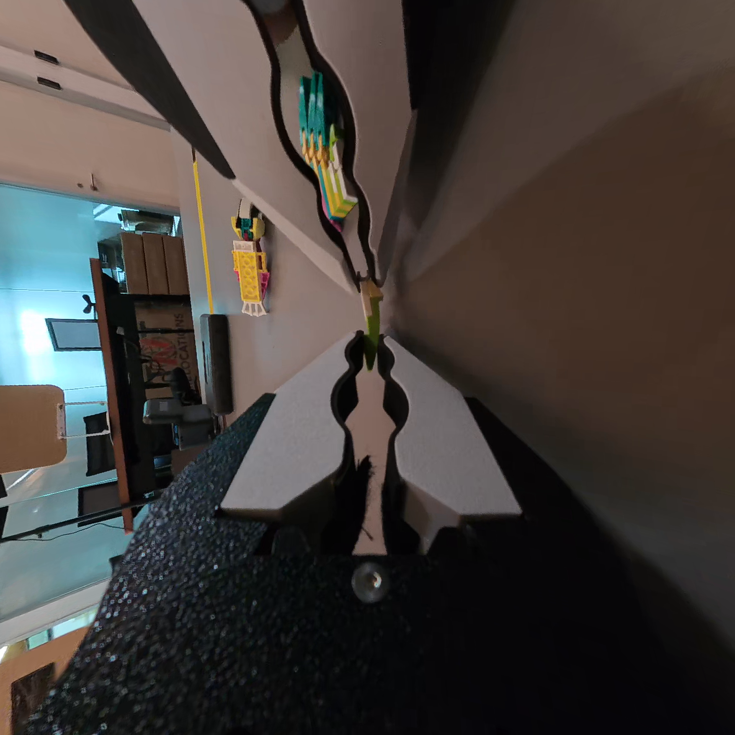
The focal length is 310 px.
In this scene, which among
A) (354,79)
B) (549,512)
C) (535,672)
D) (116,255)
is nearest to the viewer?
(535,672)

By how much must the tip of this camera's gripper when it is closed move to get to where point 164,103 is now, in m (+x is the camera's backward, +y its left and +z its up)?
(0.068, 0.056, 0.057)

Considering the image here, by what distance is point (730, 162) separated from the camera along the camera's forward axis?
0.063 meters

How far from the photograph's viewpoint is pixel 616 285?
80 mm

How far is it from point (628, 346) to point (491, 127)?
0.082 meters

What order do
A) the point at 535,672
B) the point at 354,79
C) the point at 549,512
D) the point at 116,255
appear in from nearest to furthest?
the point at 535,672 → the point at 549,512 → the point at 354,79 → the point at 116,255

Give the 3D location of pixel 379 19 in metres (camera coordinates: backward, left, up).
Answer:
(-0.081, -0.003, 0.091)

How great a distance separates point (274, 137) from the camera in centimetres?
9.3

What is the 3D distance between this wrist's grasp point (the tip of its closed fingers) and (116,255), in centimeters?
434.7

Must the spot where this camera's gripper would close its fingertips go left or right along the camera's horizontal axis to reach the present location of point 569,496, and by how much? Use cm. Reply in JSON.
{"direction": "right", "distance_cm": 4.4}

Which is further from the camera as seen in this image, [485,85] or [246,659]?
[485,85]

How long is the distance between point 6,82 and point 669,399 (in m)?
4.963

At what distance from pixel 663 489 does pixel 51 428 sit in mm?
1766

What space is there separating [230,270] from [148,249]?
12.849 feet

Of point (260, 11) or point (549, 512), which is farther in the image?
point (260, 11)

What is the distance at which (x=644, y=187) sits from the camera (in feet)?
0.243

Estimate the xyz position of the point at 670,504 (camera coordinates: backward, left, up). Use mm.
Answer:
(-76, -74, -34)

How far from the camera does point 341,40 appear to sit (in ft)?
0.270

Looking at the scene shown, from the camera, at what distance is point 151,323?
3.454 metres

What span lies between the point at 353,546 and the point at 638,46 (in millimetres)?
229

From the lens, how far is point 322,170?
16.9 cm

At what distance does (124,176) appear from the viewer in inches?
127.39

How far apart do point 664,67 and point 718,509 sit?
100mm

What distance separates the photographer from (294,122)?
20.7 centimetres

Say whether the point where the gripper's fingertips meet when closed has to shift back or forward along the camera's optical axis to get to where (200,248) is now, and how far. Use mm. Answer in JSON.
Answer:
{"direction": "forward", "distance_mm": 324}

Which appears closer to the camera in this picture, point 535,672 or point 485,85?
point 535,672

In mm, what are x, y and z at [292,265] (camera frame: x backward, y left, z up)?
(-230, 56, 76)
